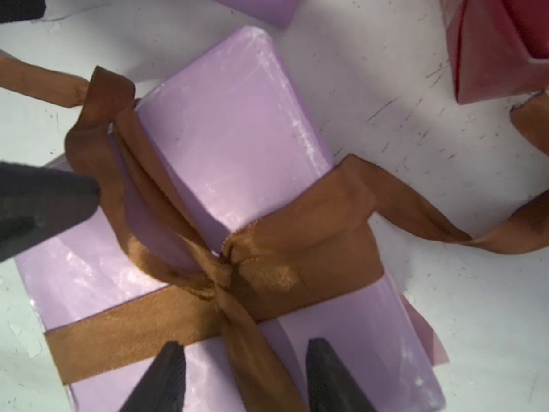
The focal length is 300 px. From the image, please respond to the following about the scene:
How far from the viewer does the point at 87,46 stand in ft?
0.600

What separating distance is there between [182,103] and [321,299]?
0.253ft

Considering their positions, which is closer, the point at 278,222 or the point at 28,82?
the point at 278,222

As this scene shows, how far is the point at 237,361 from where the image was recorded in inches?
4.10

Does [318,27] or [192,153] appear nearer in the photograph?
[192,153]

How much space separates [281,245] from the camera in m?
0.098

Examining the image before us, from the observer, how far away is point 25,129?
19.1 centimetres

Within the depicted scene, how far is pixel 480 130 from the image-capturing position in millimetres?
170

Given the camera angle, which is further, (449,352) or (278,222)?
(449,352)

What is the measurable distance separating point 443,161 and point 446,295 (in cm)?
6.8

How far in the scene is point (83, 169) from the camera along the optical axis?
0.335 feet

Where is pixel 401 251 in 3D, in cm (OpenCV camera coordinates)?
(6.9, 2.3, 17.8)

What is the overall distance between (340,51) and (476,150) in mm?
88

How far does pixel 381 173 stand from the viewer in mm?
173

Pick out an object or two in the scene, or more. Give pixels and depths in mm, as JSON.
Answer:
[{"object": "brown ribbon", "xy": [306, 290], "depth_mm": 101}, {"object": "knot", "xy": [227, 265], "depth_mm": 100}]

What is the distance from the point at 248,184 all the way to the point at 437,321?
0.141 metres

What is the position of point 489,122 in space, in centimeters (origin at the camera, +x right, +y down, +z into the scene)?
(11.2, -4.1, 17.0)

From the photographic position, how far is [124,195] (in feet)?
0.335
